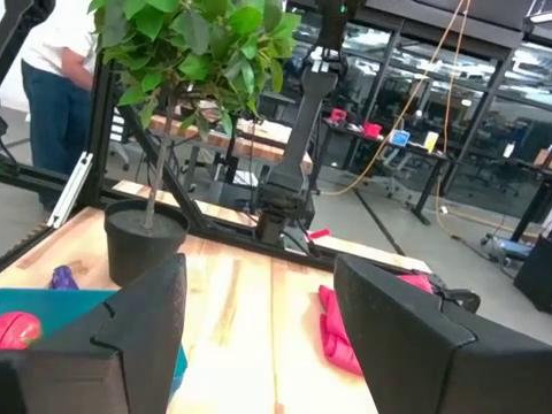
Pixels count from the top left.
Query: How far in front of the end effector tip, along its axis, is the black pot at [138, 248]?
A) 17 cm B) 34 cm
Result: B)
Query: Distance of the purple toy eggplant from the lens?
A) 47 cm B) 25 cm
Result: A)
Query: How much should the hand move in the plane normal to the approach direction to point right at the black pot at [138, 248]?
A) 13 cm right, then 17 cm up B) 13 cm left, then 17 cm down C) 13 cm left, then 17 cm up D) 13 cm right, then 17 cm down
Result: B)
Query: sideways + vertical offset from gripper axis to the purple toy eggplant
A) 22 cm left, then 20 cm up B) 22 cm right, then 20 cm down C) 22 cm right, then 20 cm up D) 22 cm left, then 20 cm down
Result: D)
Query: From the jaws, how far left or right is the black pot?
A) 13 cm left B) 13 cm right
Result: A)
